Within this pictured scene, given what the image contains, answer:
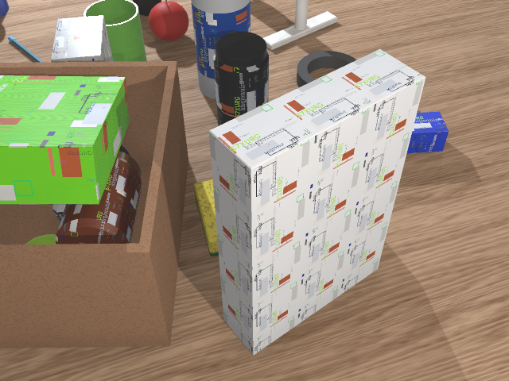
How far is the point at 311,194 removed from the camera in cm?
50.9

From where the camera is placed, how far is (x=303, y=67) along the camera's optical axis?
3.191ft

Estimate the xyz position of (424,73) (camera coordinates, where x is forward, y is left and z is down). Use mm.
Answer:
(1000, -290, -200)

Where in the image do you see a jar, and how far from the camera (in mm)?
(240, 75), 794 mm

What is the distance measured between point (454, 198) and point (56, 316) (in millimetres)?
530

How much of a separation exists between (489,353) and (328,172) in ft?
0.998

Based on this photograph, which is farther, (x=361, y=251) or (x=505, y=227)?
(x=505, y=227)

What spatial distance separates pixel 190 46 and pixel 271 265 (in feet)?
2.066

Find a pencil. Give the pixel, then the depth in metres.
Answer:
(25, 49), 1.041 metres

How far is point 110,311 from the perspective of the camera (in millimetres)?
594

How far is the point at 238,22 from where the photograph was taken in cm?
85.9

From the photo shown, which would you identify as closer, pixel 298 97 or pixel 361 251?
pixel 298 97

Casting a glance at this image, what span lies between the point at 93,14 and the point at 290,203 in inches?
24.33

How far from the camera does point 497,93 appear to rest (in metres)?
0.960

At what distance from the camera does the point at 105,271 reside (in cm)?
54.4

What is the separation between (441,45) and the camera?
105.8cm

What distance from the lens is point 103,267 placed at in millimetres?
539

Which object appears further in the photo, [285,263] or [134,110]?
[134,110]

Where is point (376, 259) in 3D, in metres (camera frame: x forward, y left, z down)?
(0.695, -0.145, 0.082)
